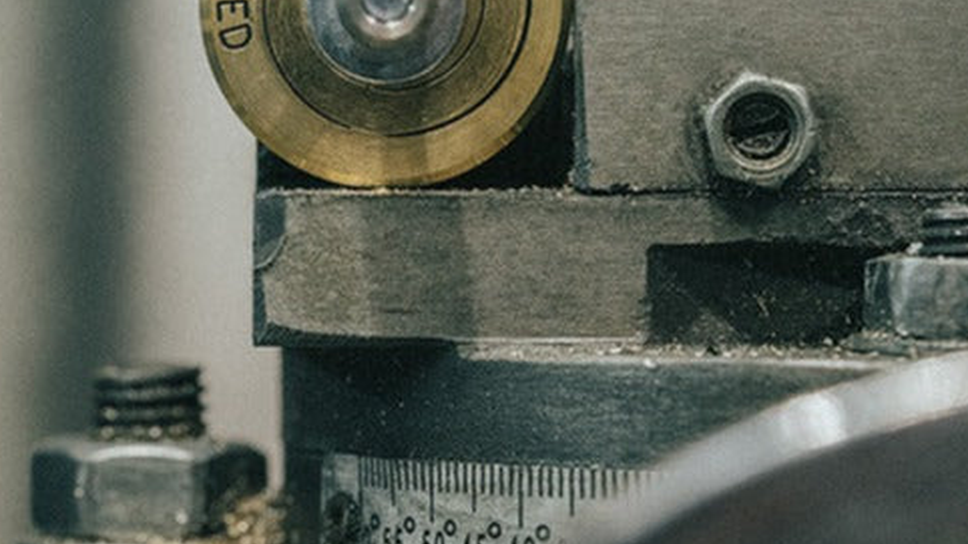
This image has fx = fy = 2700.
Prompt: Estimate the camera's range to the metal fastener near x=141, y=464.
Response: 20.0 cm

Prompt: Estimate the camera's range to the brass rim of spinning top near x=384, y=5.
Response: 18.2 cm

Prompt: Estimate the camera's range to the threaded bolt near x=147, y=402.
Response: 20.6 cm

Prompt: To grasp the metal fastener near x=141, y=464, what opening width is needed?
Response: 1.3 cm

